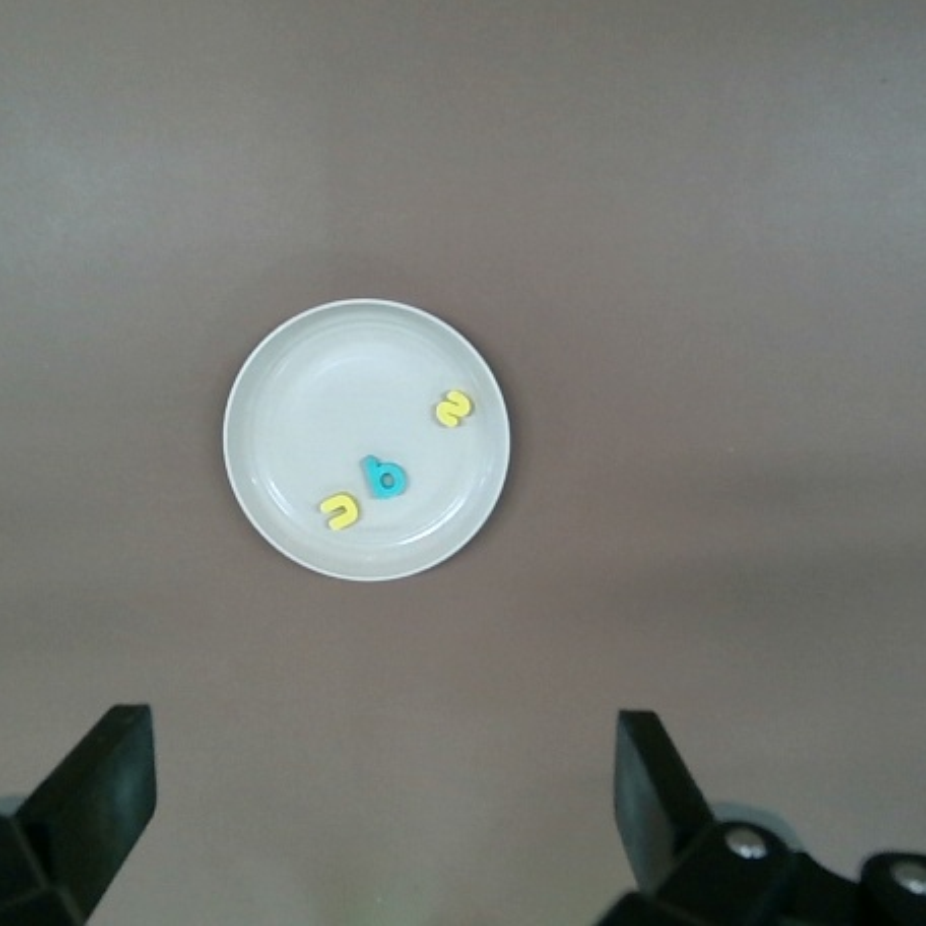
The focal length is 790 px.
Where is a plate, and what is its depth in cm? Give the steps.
Pixel: (364, 427)
Opposite edges: (224, 439), (508, 439)
Span in pixels = 508 − 224 = 284 px
True span ≈ 19.7 cm
Depth = focal length × true span / span in pixels = 790 × 19.7 / 284 = 54.8 cm
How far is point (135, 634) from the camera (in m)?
0.598
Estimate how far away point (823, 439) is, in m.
0.561
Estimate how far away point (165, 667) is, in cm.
60.2
